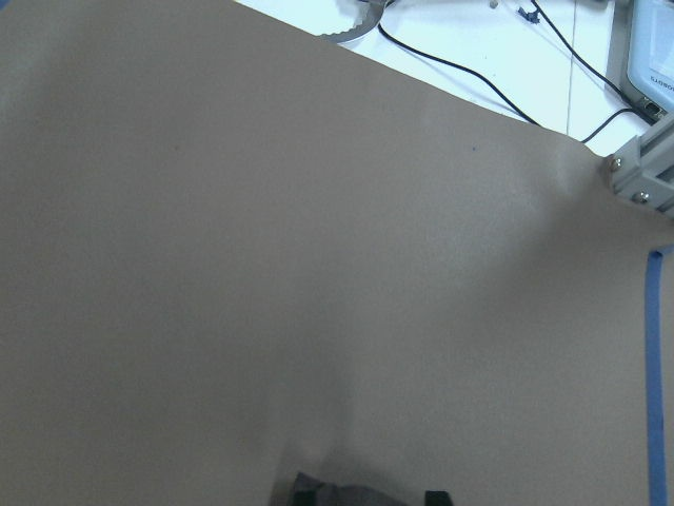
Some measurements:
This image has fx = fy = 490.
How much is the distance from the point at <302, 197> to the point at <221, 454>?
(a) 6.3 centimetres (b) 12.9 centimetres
(b) 12.9 centimetres
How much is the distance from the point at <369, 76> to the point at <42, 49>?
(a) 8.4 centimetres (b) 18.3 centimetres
(b) 18.3 centimetres
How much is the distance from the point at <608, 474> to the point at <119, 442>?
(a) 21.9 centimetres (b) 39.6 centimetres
(a) 21.9 centimetres
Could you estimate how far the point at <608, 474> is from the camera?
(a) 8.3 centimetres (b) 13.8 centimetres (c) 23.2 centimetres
(c) 23.2 centimetres
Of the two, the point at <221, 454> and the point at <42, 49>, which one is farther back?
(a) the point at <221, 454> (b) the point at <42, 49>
(b) the point at <42, 49>
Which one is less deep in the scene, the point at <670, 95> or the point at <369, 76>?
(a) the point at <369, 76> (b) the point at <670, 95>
(a) the point at <369, 76>
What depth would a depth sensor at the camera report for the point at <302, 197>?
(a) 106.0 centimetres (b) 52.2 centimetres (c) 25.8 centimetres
(c) 25.8 centimetres
